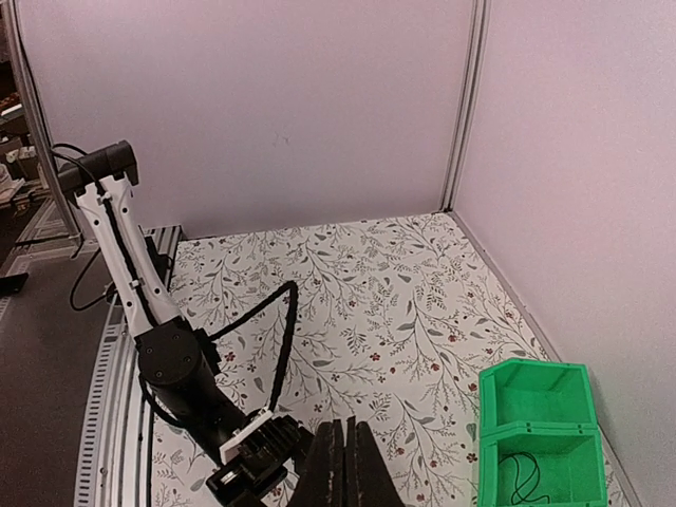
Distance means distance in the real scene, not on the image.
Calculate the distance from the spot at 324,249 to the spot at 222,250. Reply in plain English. The spot at 222,250 lies at a distance from the spot at 324,249 of about 23.7 cm.
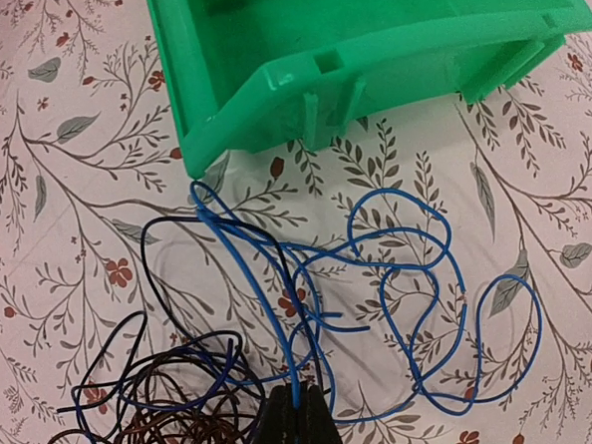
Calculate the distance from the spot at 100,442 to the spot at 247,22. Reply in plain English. The spot at 247,22 lies at a distance from the spot at 100,442 of about 25.5 cm.
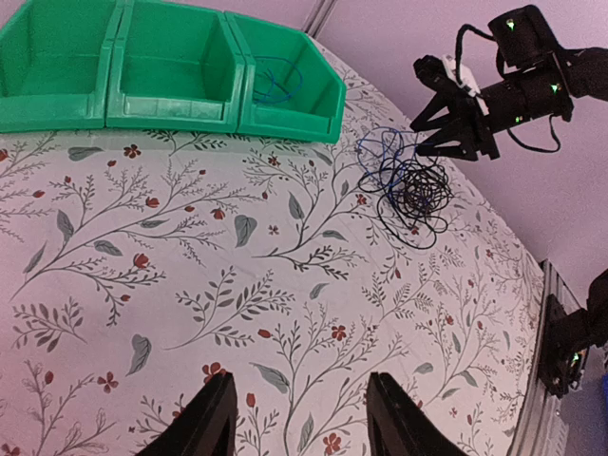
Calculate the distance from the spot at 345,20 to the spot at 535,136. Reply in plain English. The spot at 535,136 lies at a distance from the spot at 345,20 of about 46.8 cm.
